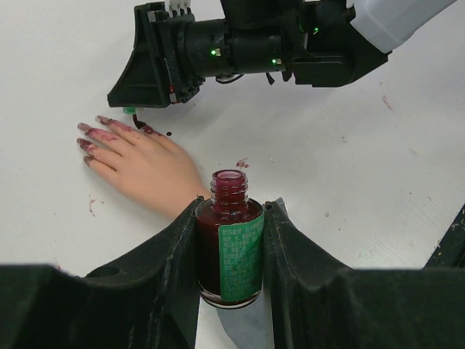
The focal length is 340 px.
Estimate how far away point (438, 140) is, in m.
0.459
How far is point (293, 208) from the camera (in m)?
0.395
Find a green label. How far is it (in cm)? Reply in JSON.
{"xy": [240, 240], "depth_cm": 11.2}
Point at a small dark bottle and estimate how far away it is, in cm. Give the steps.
Position in the image: (230, 219)
Opposite edges: (227, 170), (233, 307)
Span in the image = √((233 - 227)² + (307 - 170)²) = 137 px
Real span ≈ 4.8 cm
Depth = focal length × real span / span in the image = 340 × 4.8 / 137 = 11.9 cm
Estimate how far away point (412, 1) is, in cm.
25.1
